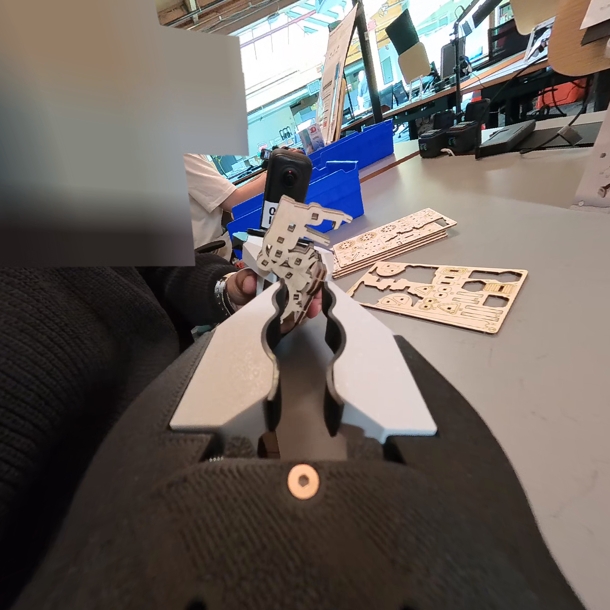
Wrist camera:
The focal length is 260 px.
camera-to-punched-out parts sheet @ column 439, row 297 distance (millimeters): 260
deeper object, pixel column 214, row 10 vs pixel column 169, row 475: pixel column 214, row 10
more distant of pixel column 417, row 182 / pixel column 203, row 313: pixel column 417, row 182
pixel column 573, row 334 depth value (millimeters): 182
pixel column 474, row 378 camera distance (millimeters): 184
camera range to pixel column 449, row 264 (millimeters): 299
